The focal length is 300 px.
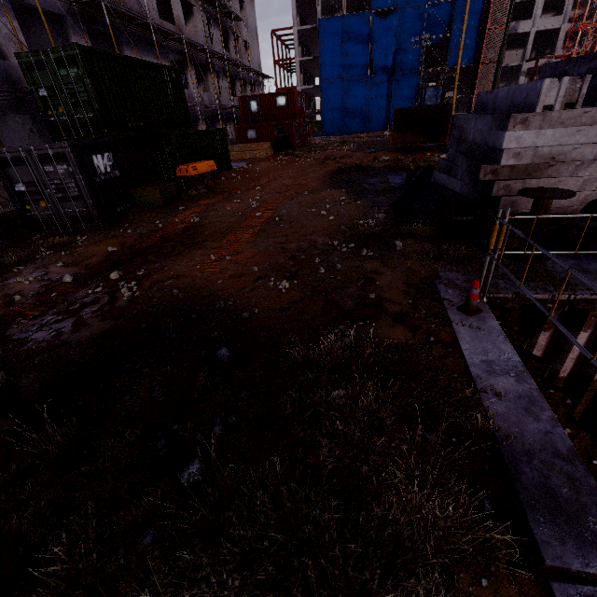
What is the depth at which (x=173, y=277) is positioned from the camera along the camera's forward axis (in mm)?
6262

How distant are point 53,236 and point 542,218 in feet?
42.2

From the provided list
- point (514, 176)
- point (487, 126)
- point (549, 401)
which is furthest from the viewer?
point (487, 126)

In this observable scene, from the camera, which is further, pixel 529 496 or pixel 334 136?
pixel 334 136

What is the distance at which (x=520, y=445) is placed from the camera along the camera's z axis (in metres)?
2.62

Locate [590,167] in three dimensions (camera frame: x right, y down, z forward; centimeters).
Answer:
(578, -259, 590)

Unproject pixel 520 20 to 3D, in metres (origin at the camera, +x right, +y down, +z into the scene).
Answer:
(35.22, -44.08, 47.25)

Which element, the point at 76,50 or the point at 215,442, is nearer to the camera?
the point at 215,442

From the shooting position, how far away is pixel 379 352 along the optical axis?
12.3 feet

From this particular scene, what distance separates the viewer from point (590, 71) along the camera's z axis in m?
6.80

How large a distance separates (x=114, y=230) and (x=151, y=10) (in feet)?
67.6

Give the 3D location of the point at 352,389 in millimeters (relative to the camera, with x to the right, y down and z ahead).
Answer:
(564, 957, 3141)

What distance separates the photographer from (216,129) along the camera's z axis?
58.9 feet

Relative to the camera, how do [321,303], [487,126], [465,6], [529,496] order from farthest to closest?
[465,6] → [487,126] → [321,303] → [529,496]

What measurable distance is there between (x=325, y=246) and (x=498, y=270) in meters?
3.50

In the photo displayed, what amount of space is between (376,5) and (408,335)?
201 ft

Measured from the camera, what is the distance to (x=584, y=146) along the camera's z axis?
5758 mm

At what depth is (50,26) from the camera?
48.9ft

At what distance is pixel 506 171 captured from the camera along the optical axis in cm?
627

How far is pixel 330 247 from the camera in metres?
7.00

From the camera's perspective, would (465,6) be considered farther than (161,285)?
Yes

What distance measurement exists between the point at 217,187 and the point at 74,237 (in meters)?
7.87

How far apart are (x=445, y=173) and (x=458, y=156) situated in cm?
71
